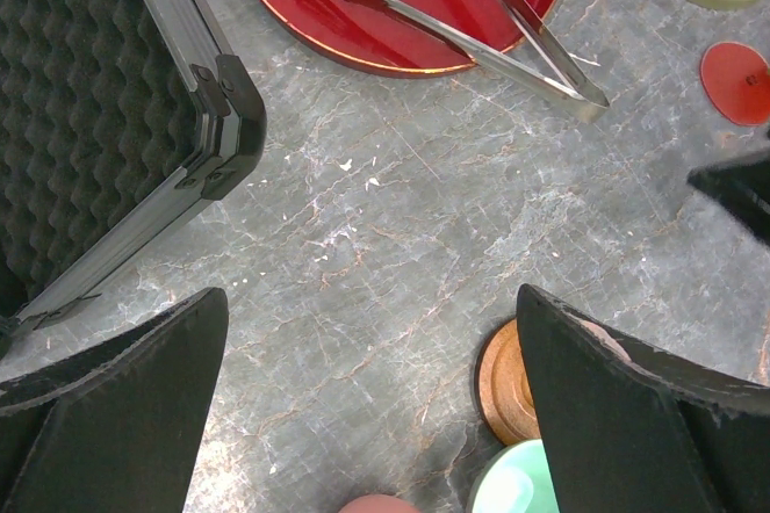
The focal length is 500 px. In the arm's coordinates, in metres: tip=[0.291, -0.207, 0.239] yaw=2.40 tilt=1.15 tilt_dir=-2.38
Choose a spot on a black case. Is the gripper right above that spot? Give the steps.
Black case: at (72, 112)
Going straight down, the gripper lands at: (327, 342)
Error right in the picture ≈ -0.146 m
Error up in the picture ≈ 0.116 m
Picture right, in the arm's axes = (cos(yaw), sin(yaw)) = (cos(2.40), sin(2.40)) = (-0.737, 0.675)
Picture up, in the arm's axes = (-sin(yaw), cos(yaw)) = (-0.675, -0.737)
Move = error right * picture right + error up * picture up = -0.146 * (-0.737, 0.675) + 0.116 * (-0.675, -0.737) = (0.029, -0.184) m
Target = tip + move = (0.291, -0.207) + (0.029, -0.184) = (0.320, -0.391) m
Distance to move = sqrt(0.029^2 + (-0.184)^2) = 0.186 m
Lined up (within 0.02 m)? 0.186 >= 0.02, so no
